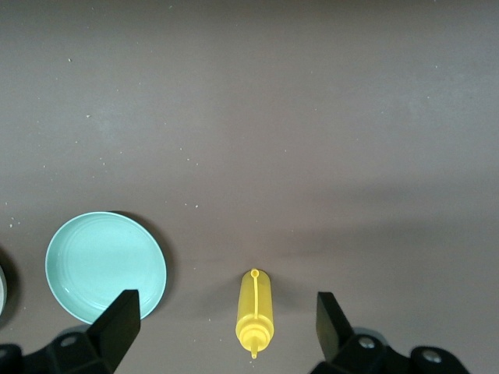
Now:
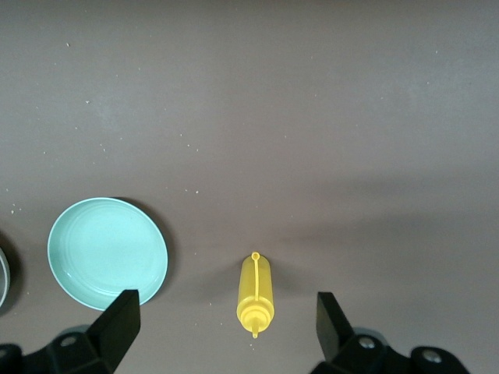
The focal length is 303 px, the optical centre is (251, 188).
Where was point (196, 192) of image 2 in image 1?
[196, 206]
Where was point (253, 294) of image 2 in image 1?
[252, 312]
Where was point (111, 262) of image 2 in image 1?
[109, 276]
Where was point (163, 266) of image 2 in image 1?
[162, 281]
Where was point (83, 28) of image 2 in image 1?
[84, 44]
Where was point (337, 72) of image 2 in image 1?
[337, 87]
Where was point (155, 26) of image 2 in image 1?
[156, 41]
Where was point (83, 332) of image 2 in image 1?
on the gripper
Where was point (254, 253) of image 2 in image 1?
[253, 270]
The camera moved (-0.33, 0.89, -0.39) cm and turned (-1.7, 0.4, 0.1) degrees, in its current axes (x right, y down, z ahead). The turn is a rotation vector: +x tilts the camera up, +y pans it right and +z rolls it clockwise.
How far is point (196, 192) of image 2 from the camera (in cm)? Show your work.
Match in image 1: (196, 206)
Lens distortion: small
Without the rotation = (196, 206) rotated by (1.7, -0.4, -0.1) degrees = (194, 197)
Disparity in y = 197 - 192 = 5 px, too small to triangulate
Depth by eye ≈ 49.8 cm
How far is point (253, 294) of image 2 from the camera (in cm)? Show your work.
Match in image 1: (252, 312)
Lens distortion: small
Without the rotation = (252, 312) rotated by (1.7, -0.4, -0.1) degrees = (250, 302)
Disparity in y = 302 - 294 = 8 px, too small to triangulate
Depth by eye ≈ 39.6 cm
